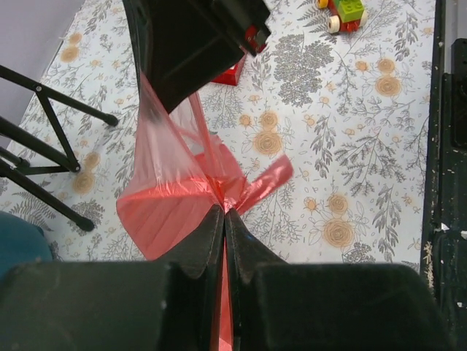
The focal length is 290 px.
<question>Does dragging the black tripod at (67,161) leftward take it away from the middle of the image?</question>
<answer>Yes</answer>
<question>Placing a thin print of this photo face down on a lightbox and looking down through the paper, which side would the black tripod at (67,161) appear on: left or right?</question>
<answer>Right</answer>
